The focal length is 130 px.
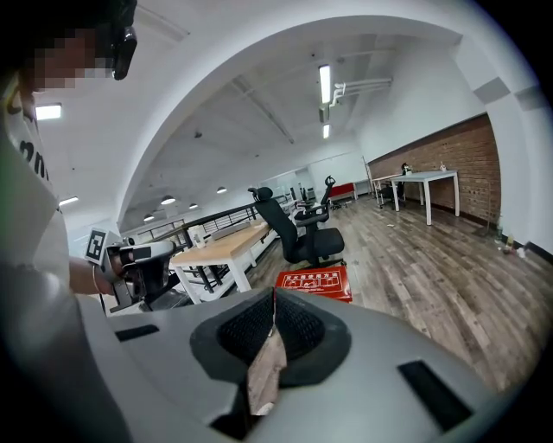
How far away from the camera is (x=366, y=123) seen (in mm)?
3201

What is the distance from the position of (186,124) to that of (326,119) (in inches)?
146.21

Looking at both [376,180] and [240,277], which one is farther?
[376,180]

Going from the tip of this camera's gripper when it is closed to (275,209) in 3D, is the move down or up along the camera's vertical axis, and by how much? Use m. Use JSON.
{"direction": "up", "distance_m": 0.204}

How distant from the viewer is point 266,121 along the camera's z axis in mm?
3439

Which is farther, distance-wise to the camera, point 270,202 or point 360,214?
point 360,214

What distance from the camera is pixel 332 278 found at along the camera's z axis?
1.836ft

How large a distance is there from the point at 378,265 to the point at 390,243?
0.530 metres

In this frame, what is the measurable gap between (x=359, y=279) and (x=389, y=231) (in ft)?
4.099

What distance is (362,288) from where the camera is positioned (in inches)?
39.16

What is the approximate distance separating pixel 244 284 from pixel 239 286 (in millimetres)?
35

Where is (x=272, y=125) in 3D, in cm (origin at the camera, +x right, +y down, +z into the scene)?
(-8.9, -327.8, 376.9)

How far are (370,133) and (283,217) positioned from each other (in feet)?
15.398

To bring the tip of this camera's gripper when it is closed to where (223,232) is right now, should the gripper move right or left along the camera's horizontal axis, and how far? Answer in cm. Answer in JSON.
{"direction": "left", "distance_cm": 50.5}

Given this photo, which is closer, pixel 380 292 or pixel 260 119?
pixel 380 292

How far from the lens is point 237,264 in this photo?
0.725 m

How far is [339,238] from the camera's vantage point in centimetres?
111.6

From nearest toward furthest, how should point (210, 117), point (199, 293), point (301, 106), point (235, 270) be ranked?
point (235, 270) → point (199, 293) → point (210, 117) → point (301, 106)

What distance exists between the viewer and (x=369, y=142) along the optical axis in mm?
3616

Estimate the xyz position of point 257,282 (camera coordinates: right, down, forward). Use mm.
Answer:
(-242, 775, 1648)

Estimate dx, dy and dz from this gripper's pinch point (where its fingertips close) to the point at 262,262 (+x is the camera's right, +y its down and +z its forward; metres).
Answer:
(-0.216, 0.605, 2.078)

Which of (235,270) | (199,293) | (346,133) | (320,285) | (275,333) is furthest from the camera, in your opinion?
(346,133)

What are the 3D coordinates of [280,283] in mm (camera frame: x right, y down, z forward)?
(27, 308, 648)

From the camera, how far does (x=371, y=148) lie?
3683 millimetres

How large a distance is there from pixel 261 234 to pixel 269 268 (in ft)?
3.434

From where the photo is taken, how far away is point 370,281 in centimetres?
102.9

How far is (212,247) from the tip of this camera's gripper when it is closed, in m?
0.977
